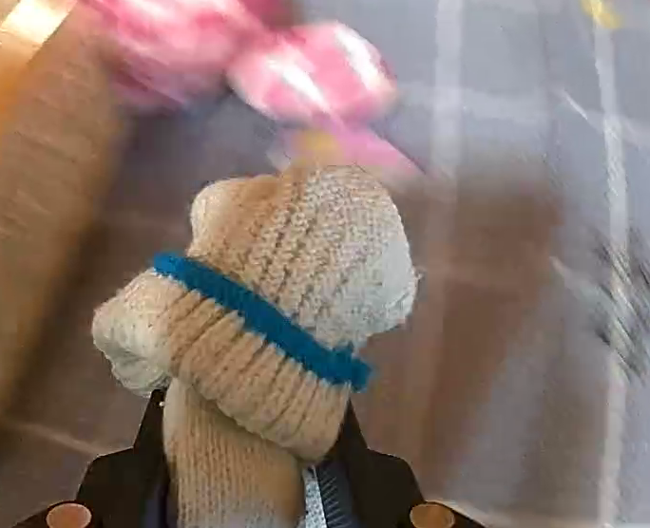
Query: Next: the surface at (583, 78) or the surface at (81, 422), which is closer to the camera?
Result: the surface at (81, 422)
Query: From where this photo was taken, how far away is the surface at (499, 462)?
Result: about 0.207m
Query: Find the rolled beige-and-grey knit sock and give the pixel.
Result: (280, 271)
